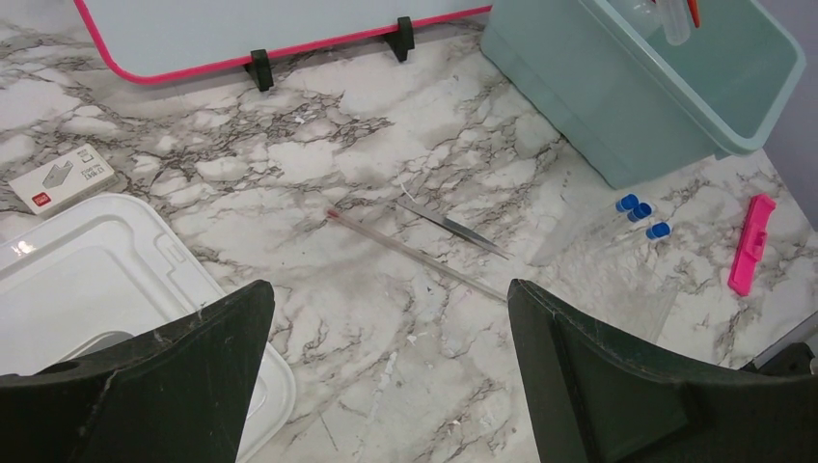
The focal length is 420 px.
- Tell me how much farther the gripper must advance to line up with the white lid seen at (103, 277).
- about 0.082 meters
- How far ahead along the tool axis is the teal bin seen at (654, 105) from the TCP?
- about 0.247 meters
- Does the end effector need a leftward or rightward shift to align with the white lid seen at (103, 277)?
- left
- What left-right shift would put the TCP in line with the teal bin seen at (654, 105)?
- 0.227 meters right
